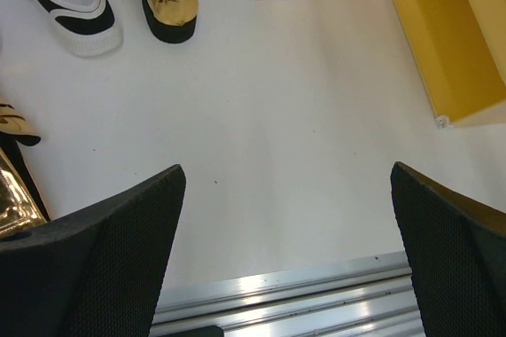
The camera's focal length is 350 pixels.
the shiny gold shoe at (22, 207) separation from fingertips (cm) ... 34
